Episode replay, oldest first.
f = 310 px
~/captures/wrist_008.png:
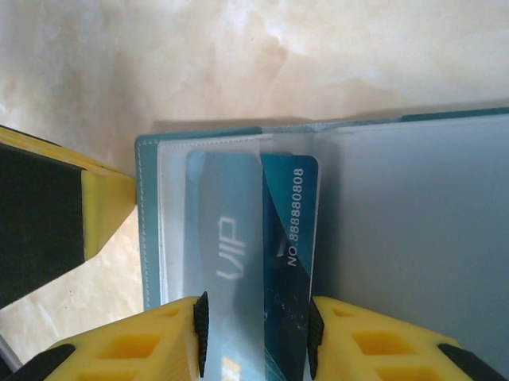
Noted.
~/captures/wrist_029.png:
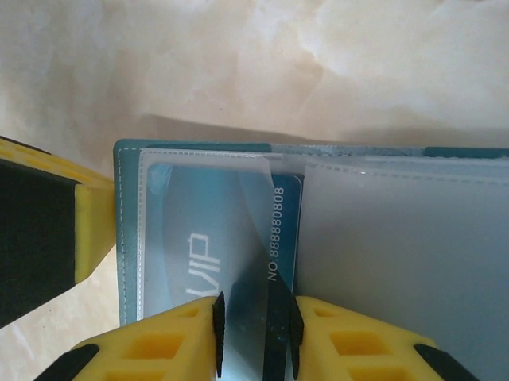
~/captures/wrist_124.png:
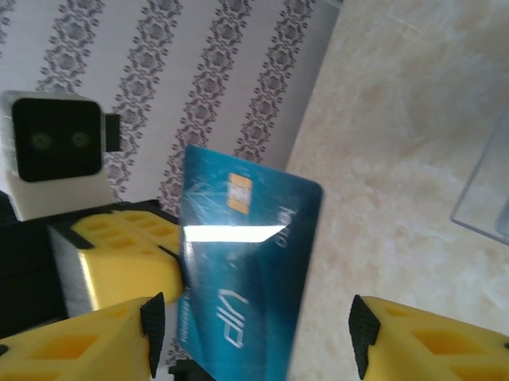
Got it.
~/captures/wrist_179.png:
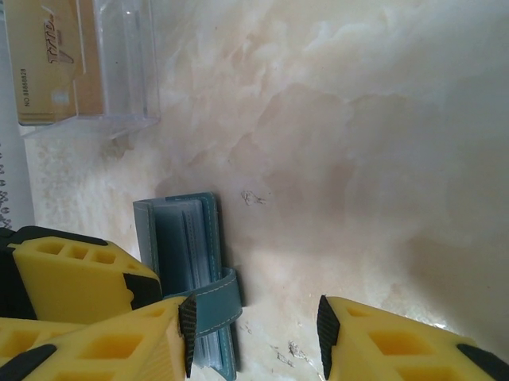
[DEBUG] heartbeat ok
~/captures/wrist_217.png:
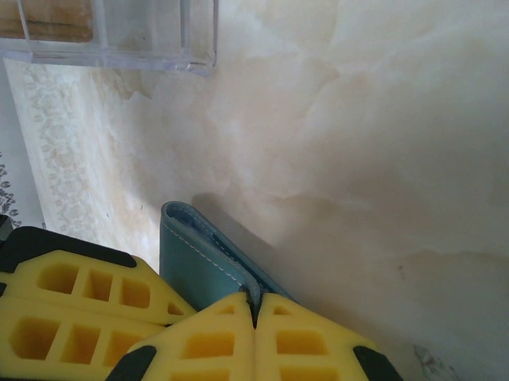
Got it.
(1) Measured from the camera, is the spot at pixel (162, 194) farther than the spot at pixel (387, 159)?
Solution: Yes.
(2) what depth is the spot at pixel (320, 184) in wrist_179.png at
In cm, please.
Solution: 12.1 centimetres.
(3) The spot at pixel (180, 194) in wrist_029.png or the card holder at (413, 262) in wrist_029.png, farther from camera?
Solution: The spot at pixel (180, 194) in wrist_029.png.
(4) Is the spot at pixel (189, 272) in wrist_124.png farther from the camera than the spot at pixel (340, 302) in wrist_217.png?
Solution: Yes.
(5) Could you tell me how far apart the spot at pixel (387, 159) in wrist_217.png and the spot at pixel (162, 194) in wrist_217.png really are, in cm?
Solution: 11.4 centimetres.
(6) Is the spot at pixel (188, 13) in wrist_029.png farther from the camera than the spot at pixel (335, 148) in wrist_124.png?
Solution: No.
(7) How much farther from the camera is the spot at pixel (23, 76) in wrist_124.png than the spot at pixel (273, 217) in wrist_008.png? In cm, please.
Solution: 48.5 centimetres.
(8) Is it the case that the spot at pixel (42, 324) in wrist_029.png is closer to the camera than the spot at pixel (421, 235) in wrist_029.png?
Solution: No.
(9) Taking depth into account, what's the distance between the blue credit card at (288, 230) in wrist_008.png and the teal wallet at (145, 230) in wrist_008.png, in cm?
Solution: 6.8 centimetres.
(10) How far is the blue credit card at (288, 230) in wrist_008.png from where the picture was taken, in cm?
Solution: 8.9 centimetres.
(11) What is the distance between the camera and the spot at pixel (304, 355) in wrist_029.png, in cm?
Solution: 6.9 centimetres.
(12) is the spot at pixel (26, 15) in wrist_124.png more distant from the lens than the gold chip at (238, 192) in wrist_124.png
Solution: Yes.
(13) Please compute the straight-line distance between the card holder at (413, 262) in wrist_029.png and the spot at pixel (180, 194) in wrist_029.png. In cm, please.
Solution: 7.0 centimetres.
